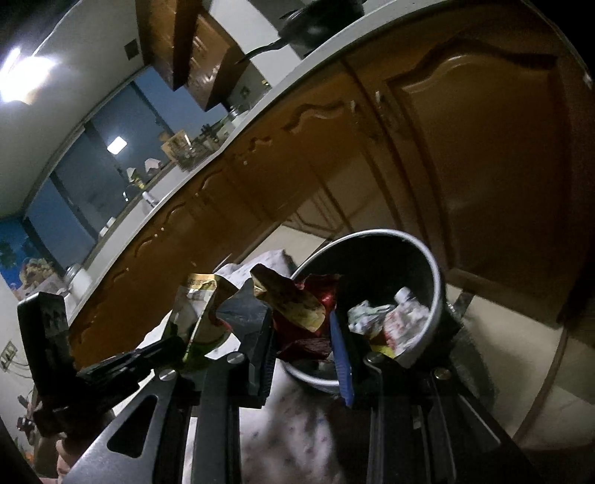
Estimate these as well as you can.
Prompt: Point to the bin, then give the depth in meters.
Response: (428, 257), 0.21 m

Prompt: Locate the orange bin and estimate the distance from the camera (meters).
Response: I can't find the orange bin in this picture.

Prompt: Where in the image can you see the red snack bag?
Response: (298, 317)

